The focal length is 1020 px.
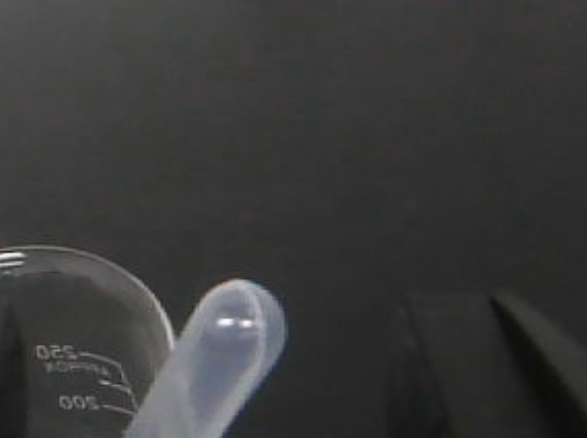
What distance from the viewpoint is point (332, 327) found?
0.307m

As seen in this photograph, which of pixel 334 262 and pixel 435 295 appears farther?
pixel 334 262

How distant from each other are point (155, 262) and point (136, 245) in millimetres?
14

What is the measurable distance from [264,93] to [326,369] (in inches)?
6.51

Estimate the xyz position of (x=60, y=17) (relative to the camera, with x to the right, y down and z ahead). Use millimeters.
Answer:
(-126, -109, 530)

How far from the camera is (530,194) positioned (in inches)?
13.22

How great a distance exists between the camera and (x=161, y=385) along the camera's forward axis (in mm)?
137

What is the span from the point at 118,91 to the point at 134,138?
4.5 cm

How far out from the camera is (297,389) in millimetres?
290

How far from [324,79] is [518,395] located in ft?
1.068

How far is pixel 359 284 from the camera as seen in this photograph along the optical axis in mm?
320

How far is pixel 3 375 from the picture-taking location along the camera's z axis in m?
0.097

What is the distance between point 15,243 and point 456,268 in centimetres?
17.1

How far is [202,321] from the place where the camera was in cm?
12.7

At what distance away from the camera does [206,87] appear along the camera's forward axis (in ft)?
1.456

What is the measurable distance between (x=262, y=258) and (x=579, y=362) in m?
0.239

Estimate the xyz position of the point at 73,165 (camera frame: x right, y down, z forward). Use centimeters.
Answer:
(-9.3, -2.2, 42.0)

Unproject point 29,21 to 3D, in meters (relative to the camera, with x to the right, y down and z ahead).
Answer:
(-0.144, -0.108, 0.535)

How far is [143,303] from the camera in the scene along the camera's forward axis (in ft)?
0.597
